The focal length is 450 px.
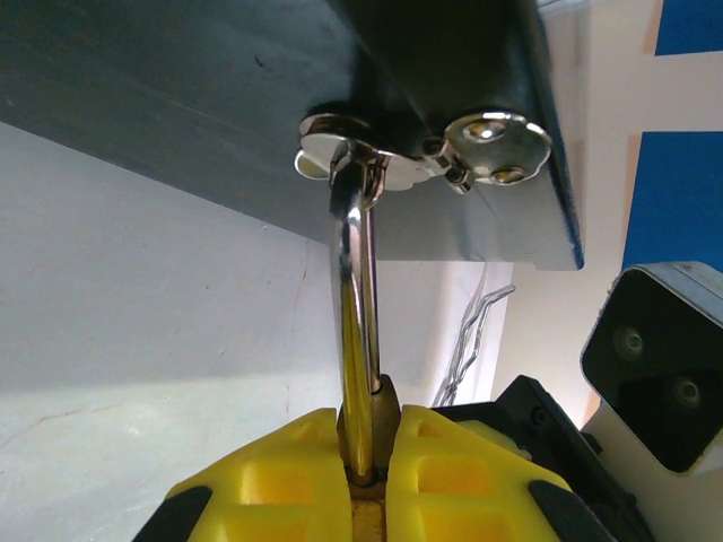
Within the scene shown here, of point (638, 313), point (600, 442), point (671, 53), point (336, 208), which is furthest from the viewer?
point (671, 53)

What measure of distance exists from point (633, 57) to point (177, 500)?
30.70 inches

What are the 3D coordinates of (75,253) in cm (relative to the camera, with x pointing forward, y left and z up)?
(10.7, 7.0, 0.4)

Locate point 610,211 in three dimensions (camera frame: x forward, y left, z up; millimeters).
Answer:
(609, -343, 81)

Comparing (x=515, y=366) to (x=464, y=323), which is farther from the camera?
(x=515, y=366)

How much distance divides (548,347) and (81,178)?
2.029ft

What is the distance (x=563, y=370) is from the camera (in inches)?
23.76

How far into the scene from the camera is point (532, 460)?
135 millimetres

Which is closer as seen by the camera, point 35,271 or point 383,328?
point 35,271

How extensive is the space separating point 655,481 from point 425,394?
22.7cm

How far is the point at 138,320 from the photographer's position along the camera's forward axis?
0.408 ft

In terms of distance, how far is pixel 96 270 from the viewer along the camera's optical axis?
11.2 centimetres

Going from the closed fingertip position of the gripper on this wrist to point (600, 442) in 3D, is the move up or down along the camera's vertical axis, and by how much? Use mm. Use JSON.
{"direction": "down", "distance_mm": 21}

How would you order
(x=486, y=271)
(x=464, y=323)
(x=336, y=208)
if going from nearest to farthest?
(x=336, y=208) → (x=464, y=323) → (x=486, y=271)

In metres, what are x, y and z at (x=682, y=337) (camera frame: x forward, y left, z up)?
(0.111, -0.081, -0.017)

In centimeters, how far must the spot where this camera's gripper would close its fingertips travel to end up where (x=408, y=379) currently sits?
22.3

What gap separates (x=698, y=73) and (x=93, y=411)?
0.766 m

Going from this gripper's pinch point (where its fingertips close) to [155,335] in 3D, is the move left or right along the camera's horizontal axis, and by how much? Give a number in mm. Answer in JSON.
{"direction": "left", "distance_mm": 62}

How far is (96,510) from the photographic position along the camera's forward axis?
0.121m

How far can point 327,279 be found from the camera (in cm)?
20.5

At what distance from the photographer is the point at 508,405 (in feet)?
0.524

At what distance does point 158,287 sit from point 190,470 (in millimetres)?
65

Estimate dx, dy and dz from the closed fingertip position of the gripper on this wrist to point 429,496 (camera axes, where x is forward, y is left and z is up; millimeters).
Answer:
(-33, -8, 4)

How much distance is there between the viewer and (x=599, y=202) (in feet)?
2.024

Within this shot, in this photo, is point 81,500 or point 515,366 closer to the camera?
point 81,500

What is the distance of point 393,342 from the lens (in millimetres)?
280

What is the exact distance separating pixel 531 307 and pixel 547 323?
3.0 cm
